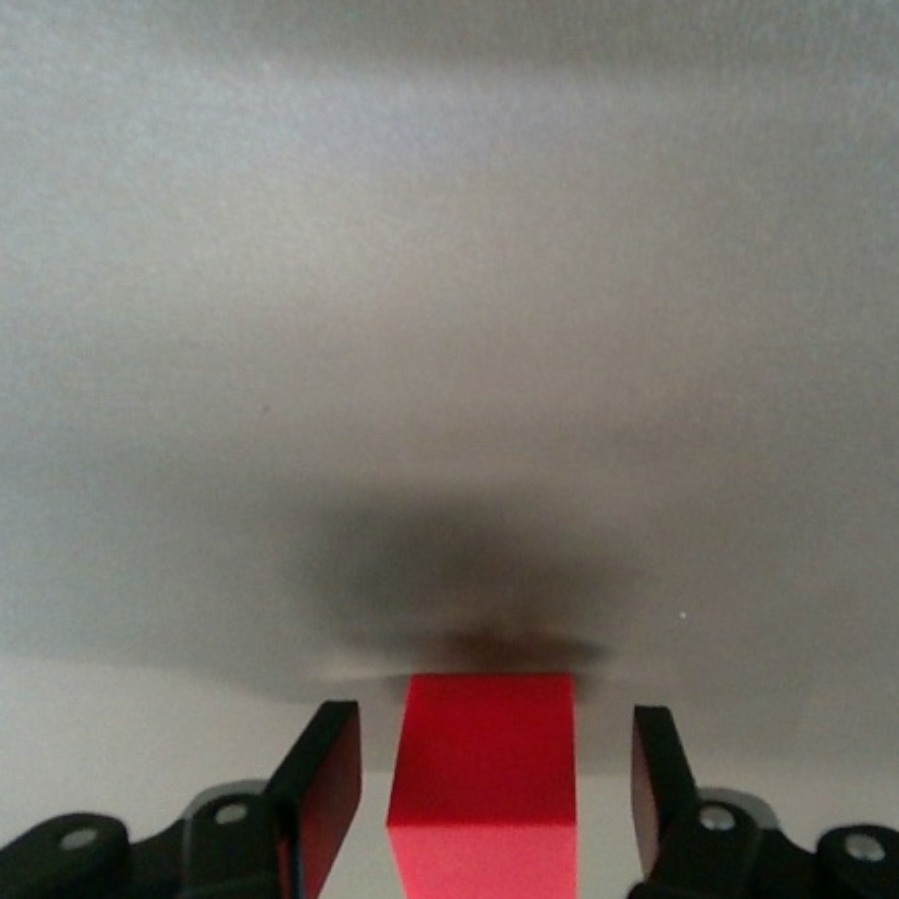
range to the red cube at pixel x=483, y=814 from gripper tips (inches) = 0.9
